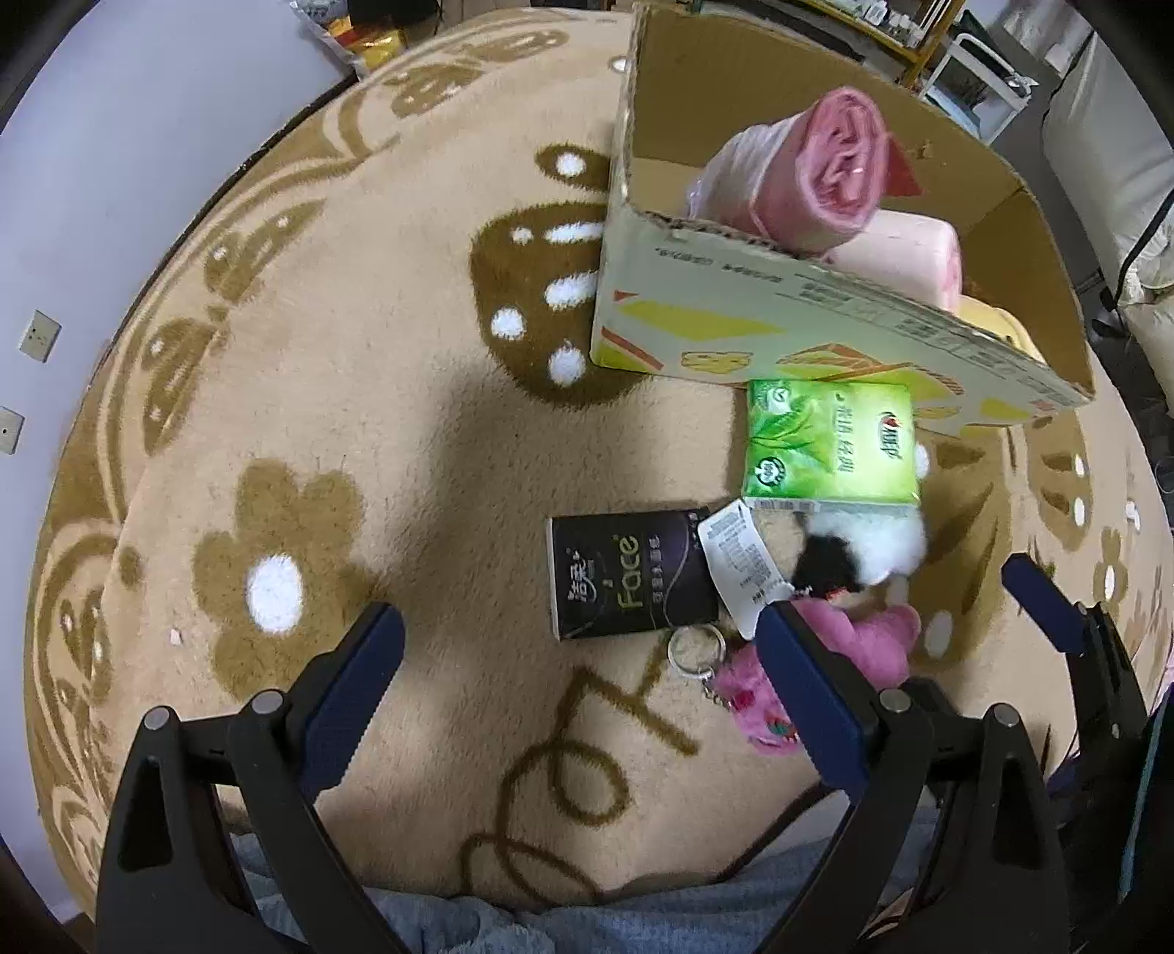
Scanning the image from left to right, is the black packet at (621, 571) passed before the pink plush bear?
yes
Seen from the camera, does reaching the black packet at (621, 571) from its left put the hand between the pink plush bear and the black packet at (621, 571)?
no
